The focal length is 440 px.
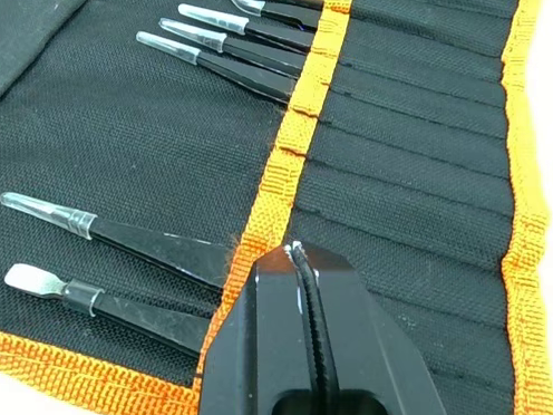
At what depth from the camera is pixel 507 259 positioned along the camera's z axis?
0.368ft

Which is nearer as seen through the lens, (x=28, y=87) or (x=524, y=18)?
(x=28, y=87)

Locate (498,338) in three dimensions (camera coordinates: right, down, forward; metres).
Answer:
(0.052, 0.030, 0.102)

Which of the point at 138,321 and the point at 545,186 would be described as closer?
the point at 138,321

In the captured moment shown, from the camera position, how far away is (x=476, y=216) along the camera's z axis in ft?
0.38

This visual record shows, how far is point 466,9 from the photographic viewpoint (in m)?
0.17

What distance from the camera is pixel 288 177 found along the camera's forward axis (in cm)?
11.8

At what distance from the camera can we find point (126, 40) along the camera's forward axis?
139mm

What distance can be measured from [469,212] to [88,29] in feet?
0.42

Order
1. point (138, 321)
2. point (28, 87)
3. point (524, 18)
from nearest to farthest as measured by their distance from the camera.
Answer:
point (138, 321) < point (28, 87) < point (524, 18)

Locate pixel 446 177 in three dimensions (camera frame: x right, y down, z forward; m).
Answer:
(0.047, -0.008, 0.125)

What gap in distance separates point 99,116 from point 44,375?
0.07 metres

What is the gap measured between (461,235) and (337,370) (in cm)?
6.9

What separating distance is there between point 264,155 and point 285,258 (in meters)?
0.04

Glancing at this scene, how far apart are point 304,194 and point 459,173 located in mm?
46

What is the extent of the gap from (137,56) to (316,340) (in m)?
0.11

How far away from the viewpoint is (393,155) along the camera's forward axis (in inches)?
5.03

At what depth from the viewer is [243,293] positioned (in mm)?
78

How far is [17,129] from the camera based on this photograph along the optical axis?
0.12m

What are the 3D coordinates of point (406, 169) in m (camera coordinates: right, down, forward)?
(0.036, -0.011, 0.125)

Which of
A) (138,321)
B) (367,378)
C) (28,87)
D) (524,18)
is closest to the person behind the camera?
(367,378)

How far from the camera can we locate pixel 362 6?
160mm

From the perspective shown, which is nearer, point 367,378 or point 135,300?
point 367,378
